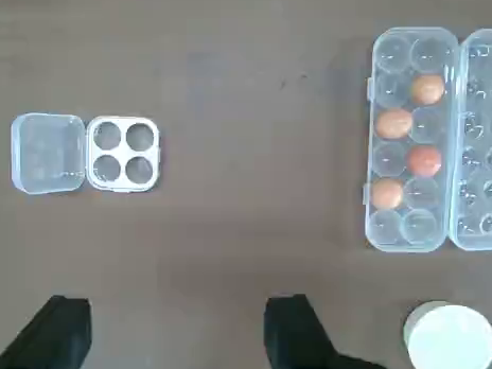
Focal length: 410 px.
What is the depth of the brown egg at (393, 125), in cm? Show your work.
Real size ≈ 3.8 cm
Edges: (393, 109), (393, 138)
Size in pixels = 138 − 109 = 29 px
Distance from the camera = focal length × real size / size in pixels = 410 × 3.8 / 29 = 53.7 cm
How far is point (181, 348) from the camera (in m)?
0.635
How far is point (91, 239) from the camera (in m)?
0.623
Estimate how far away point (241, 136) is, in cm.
59.8
